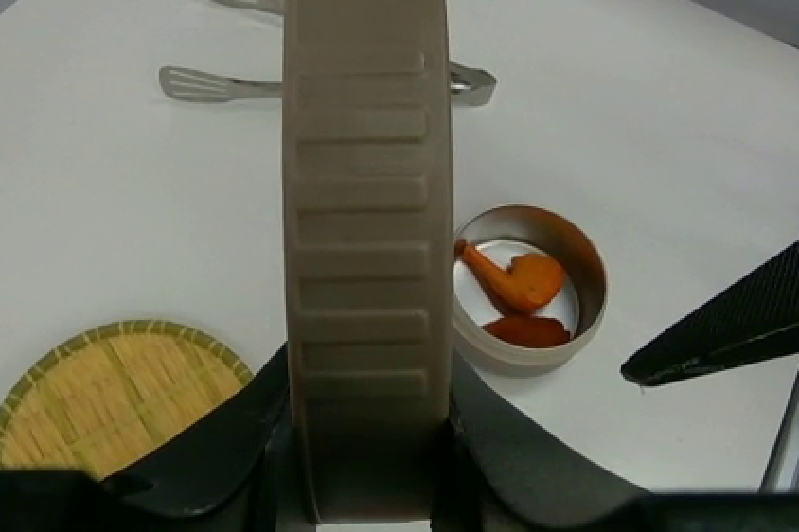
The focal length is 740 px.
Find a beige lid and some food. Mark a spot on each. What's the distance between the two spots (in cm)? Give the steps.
Beige lid: at (364, 50), depth ≈ 8.9 cm
Food: at (519, 330), depth ≈ 51.2 cm
Difference across the image ≈ 13.4 cm
Depth difference = 51.2 − 8.9 = 42.3 cm
Distance = √(difference across the image² + depth difference²) = √(13.4² + 42.3²) = 44.4 cm
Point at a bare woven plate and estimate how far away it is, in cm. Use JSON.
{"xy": [108, 396], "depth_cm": 48.0}
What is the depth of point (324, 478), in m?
0.101
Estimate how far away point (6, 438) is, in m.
0.458
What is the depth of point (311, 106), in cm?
8.8
